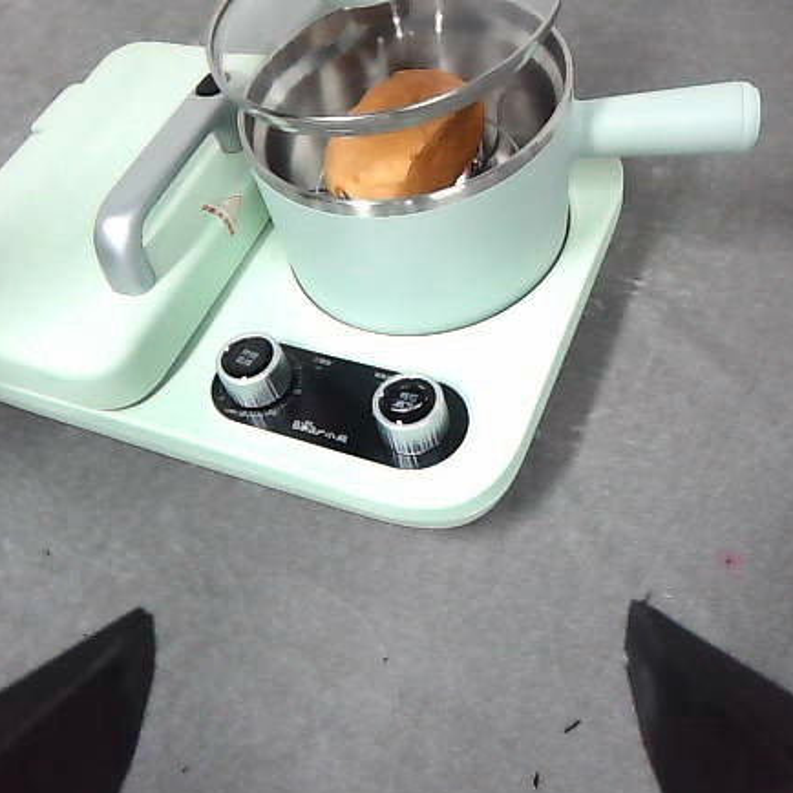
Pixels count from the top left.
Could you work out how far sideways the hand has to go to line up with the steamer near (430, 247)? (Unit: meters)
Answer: Right by 0.018 meters.
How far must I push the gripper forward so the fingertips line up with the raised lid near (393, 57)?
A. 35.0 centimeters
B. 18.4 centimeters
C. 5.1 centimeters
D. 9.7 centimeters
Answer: A
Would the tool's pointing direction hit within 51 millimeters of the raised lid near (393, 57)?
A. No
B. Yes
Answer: A
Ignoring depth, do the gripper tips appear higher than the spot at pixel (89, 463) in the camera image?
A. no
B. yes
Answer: A
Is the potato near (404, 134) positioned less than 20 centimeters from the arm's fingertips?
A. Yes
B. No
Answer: B
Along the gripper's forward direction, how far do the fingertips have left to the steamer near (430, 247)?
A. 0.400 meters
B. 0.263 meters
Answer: B
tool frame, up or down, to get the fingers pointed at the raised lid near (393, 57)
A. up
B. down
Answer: A
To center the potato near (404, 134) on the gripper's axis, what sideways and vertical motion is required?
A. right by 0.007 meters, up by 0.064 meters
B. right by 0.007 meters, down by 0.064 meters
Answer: A
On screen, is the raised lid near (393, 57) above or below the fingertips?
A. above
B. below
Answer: A
